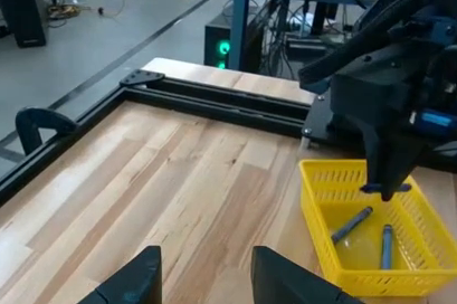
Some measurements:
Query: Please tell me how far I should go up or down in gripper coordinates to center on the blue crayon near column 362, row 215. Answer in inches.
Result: down by 3.8
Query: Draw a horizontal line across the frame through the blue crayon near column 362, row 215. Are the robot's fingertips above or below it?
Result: below
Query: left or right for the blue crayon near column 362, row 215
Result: right
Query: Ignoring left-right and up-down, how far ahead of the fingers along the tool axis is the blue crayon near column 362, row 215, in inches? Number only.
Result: 10.9
